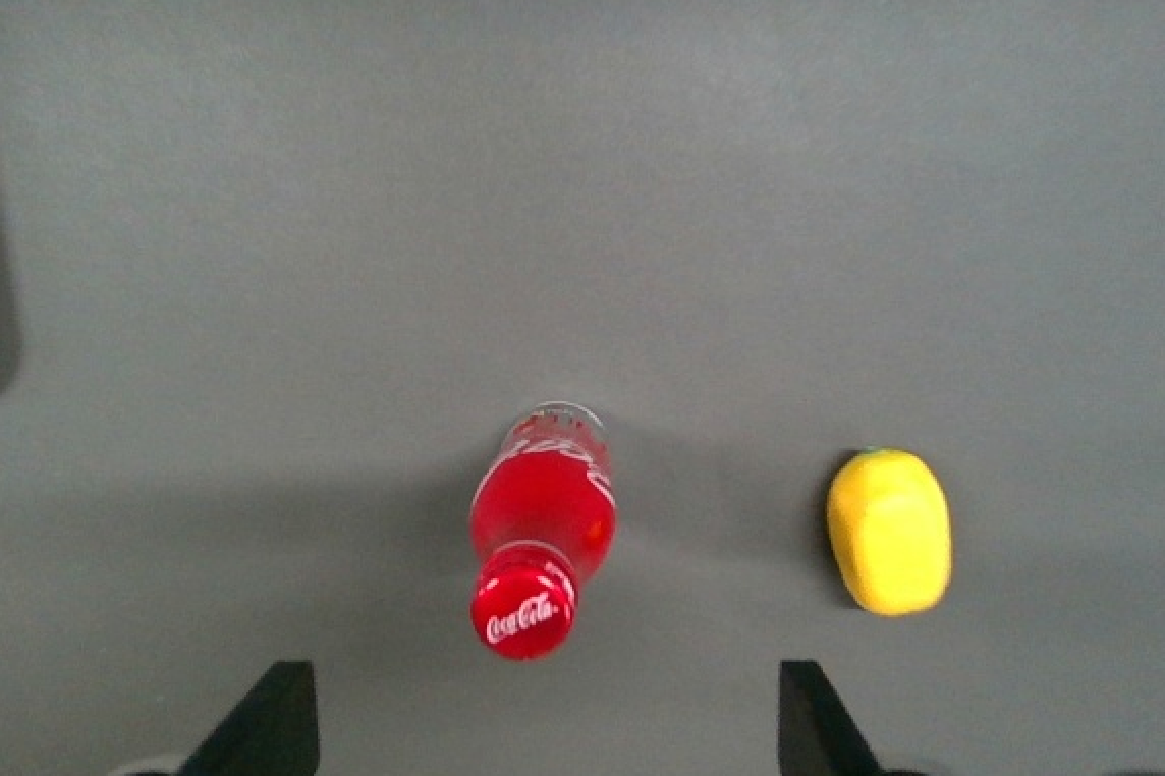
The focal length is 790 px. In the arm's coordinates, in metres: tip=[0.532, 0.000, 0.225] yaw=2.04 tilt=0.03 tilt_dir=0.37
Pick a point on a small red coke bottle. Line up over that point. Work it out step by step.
Small red coke bottle: pixel (544, 497)
Going straight down, the gripper lands at: (553, 570)
Error right in the picture ≈ -0.005 m
Error up in the picture ≈ 0.007 m
Picture right, in the arm's axes = (cos(yaw), sin(yaw)) = (cos(2.04), sin(2.04)) = (-0.452, 0.892)
Picture up, in the arm's axes = (-sin(yaw), cos(yaw)) = (-0.892, -0.452)
Move = error right · picture right + error up · picture up = -0.005 · (-0.452, 0.892) + 0.007 · (-0.892, -0.452) = (-0.004, -0.008) m
New position = tip + move = (0.532, 0.000) + (-0.004, -0.008) = (0.528, -0.008) m
Length of the move = √((-0.004)² + (-0.008)²) = 0.009 m
Lined up already (within 0.02 m)? 0.009 < 0.02, so yes
